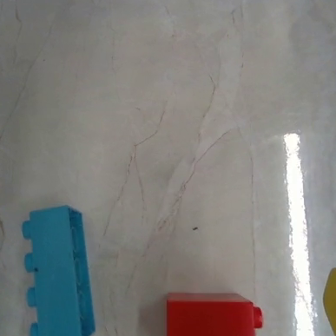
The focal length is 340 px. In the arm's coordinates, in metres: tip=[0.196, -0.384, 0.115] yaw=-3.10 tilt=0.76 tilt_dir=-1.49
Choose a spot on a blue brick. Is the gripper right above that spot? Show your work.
Blue brick: pixel (60, 278)
Spot straight below the gripper: (160, 275)
Gap right in the image ~ -0.046 m
Gap up in the image ~ 0.000 m
Image right, in the arm's axes = (cos(yaw), sin(yaw)) = (cos(-3.10), sin(-3.10)) = (-0.999, -0.042)
Image up, in the arm's axes = (-sin(yaw), cos(yaw)) = (0.042, -0.999)
Move = gap right * image right + gap up * image up = -0.046 * (-0.999, -0.042) + 0.000 * (0.042, -0.999) = (0.046, 0.002) m
Goal = tip + move = (0.196, -0.384) + (0.046, 0.002) = (0.242, -0.382) m
Distance to move = sqrt(0.046**2 + 0.002**2) = 0.046 m
Lined up (within 0.02 m)? 0.046 >= 0.02, so no
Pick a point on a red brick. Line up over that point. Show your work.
Red brick: pixel (212, 328)
Spot straight below the gripper: (160, 275)
Gap right in the image ~ 0.023 m
Gap up in the image ~ -0.021 m
Image right, in the arm's axes = (cos(yaw), sin(yaw)) = (cos(-3.10), sin(-3.10)) = (-0.999, -0.042)
Image up, in the arm's axes = (-sin(yaw), cos(yaw)) = (0.042, -0.999)
Move = gap right * image right + gap up * image up = 0.023 * (-0.999, -0.042) + (-0.021) * (0.042, -0.999) = (-0.024, 0.020) m
Goal = tip + move = (0.196, -0.384) + (-0.024, 0.020) = (0.172, -0.364) m
Distance to move = sqrt((-0.024)**2 + 0.020**2) = 0.031 m
Lined up to begin with (within 0.02 m)? 0.031 >= 0.02, so no
